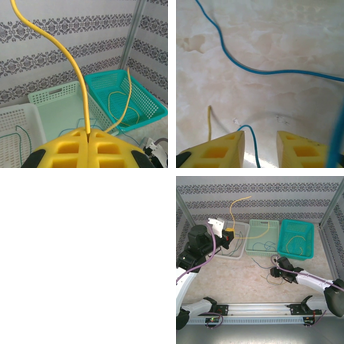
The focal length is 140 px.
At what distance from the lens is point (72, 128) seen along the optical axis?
58.7cm

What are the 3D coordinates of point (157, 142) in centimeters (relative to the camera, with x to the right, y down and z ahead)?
(20.5, 16.5, 37.6)

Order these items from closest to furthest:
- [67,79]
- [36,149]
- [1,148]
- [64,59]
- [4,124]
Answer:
[36,149] < [1,148] < [4,124] < [64,59] < [67,79]

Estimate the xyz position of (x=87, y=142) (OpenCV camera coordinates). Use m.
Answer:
(0.002, 0.031, 0.072)

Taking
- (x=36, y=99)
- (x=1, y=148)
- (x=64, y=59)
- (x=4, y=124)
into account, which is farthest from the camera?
(x=64, y=59)

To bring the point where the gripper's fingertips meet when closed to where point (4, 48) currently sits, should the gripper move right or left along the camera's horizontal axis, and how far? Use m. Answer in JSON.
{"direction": "left", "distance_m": 0.291}

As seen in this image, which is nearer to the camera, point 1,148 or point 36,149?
point 36,149

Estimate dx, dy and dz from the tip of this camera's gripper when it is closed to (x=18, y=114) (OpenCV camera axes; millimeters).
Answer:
(-256, 82, 441)

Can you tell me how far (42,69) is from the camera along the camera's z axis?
0.644 meters

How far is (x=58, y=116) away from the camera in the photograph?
0.631 m

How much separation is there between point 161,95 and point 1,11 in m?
0.885

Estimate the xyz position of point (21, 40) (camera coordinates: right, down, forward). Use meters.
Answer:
(-0.235, -0.164, 0.518)

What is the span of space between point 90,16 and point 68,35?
0.137 m

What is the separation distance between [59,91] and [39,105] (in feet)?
0.387

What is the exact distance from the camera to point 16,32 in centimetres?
49.4

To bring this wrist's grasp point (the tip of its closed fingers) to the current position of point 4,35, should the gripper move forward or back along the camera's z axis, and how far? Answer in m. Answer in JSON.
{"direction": "forward", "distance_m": 0.386}

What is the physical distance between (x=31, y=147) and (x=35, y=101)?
0.207 meters

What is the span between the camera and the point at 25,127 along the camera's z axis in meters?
0.563

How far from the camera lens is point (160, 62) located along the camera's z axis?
2.539 feet

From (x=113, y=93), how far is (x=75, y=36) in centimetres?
37.2

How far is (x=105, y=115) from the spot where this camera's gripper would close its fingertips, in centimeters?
47.5

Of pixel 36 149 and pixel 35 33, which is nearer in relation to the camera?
pixel 36 149

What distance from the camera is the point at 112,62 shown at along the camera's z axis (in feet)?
3.078

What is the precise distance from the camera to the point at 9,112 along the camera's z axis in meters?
0.518

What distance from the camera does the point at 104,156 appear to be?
0.196 feet

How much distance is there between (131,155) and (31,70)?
616mm

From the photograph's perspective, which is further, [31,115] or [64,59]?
[64,59]
